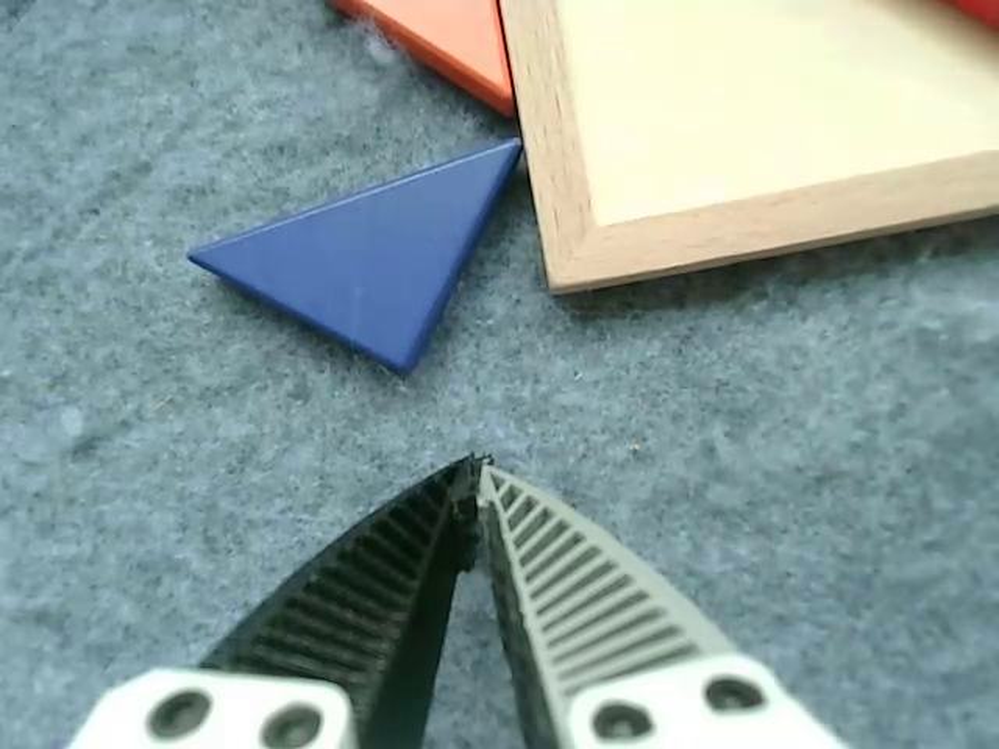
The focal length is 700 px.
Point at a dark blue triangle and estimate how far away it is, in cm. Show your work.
Pixel: (366, 266)
Edges: (353, 196), (413, 367)
Size in the image = √((413 - 353)² + (367 - 196)²) = 181 px
Real size ≈ 3.3 cm
Distance from the camera = focal length × real size / size in the image = 700 × 3.3 / 181 = 12.8 cm
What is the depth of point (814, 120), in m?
0.129
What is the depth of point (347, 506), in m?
0.136
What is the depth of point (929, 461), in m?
0.126
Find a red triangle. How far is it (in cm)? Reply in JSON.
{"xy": [453, 35], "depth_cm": 12.9}
